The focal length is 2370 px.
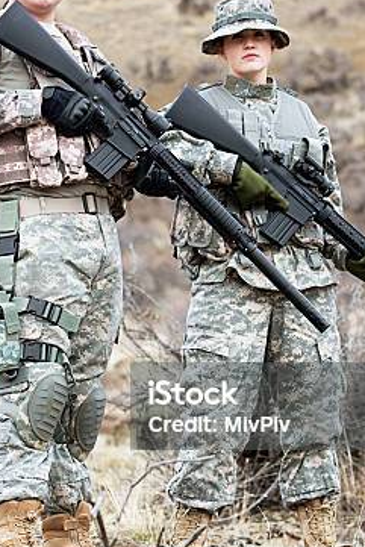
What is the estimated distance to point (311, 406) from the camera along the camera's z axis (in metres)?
8.39

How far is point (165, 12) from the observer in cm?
5529

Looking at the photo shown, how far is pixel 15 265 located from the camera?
7.46 m

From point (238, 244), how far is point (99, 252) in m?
0.59

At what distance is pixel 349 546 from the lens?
952cm

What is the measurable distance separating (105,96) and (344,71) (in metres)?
42.3

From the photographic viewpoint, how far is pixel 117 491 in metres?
11.9

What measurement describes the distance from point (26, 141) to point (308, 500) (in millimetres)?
1739

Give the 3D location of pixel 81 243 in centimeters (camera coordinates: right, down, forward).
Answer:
(-33, -10, 760)

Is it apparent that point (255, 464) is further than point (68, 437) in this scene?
Yes

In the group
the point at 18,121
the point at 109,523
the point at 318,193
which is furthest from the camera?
the point at 109,523

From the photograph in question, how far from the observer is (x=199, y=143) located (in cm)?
839

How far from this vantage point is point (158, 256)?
29081 millimetres

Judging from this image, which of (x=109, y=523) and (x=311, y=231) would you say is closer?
(x=311, y=231)

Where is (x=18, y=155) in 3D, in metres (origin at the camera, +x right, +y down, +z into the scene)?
(-0.52, -0.38, 7.54)

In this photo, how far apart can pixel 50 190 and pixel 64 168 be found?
0.11 meters

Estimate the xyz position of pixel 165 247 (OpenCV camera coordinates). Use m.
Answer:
(-0.21, -0.33, 30.45)

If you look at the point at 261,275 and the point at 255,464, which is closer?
the point at 261,275

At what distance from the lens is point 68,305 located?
749 cm

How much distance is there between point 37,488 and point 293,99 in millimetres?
2397

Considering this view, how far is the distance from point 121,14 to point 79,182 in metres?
47.8

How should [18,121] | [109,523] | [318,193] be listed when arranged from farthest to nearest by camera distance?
1. [109,523]
2. [318,193]
3. [18,121]

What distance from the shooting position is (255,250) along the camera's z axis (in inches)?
315
